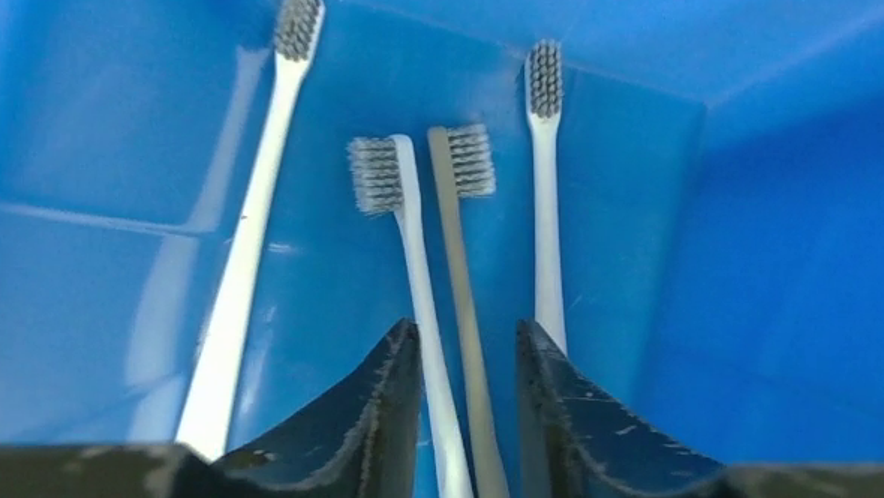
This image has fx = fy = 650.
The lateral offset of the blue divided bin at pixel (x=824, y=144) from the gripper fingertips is 88 mm to the right.
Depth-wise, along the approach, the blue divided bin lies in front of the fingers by 41 mm.
